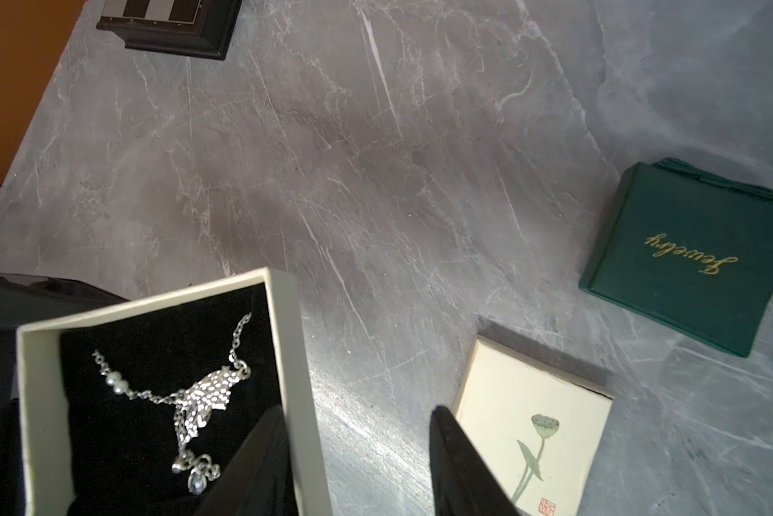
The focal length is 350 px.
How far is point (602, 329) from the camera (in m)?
0.248
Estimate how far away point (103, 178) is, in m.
0.417
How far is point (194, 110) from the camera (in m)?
0.388
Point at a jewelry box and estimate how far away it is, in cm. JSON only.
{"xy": [99, 438], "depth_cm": 11.4}
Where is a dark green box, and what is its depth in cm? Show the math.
Position in the image: (697, 234)
Opposite edges: (662, 323), (721, 177)
Apparent size = √((721 - 662)² + (323 - 177)²) = 157 px
Real size ≈ 9.1 cm
Distance = focal length × real size / apparent size = 350 × 9.1 / 157 = 20.3 cm
